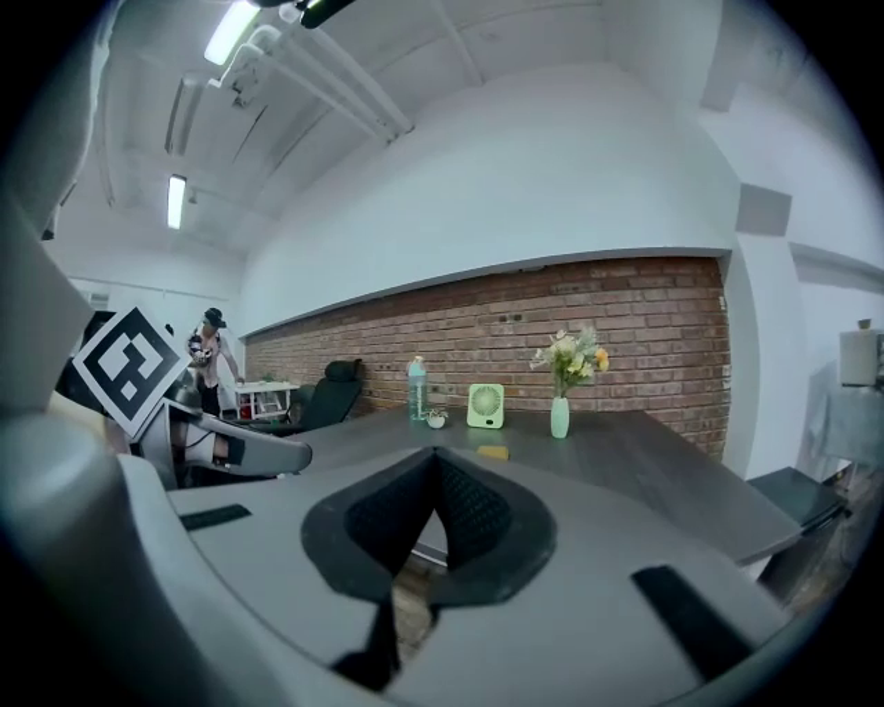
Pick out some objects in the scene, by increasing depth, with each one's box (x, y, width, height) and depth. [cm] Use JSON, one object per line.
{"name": "yellow sponge", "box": [478, 446, 32, 14], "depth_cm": 49.0}
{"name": "small potted plant", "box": [530, 327, 79, 112], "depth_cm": 51.8}
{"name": "light green vase", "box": [551, 396, 18, 43], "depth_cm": 57.5}
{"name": "small potted plant", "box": [427, 409, 21, 20], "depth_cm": 73.9}
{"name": "green square fan", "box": [467, 384, 37, 44], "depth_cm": 75.9}
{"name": "teal water bottle", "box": [407, 356, 21, 64], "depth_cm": 85.4}
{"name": "black chair", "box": [247, 359, 115, 77], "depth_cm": 122.6}
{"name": "white table", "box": [233, 381, 67, 39], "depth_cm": 140.4}

